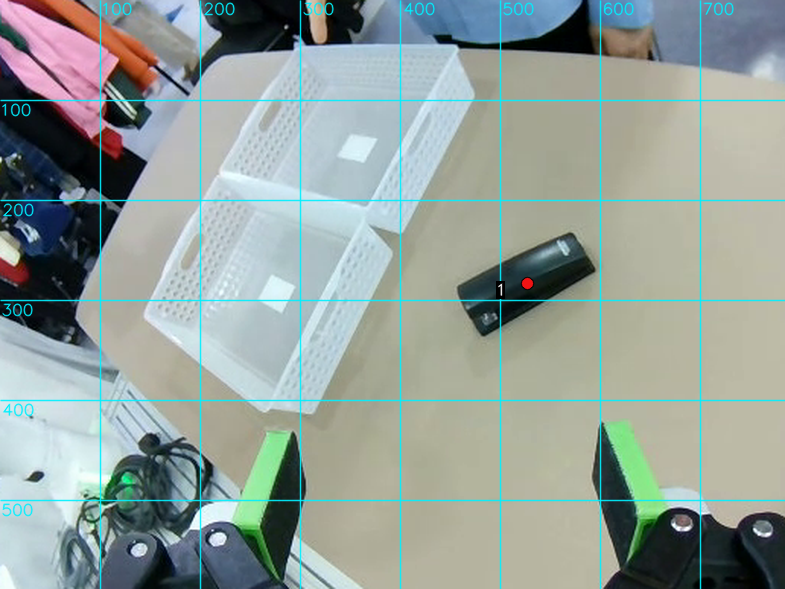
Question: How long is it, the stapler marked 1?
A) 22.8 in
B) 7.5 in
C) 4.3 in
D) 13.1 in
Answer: C) 4.3 in

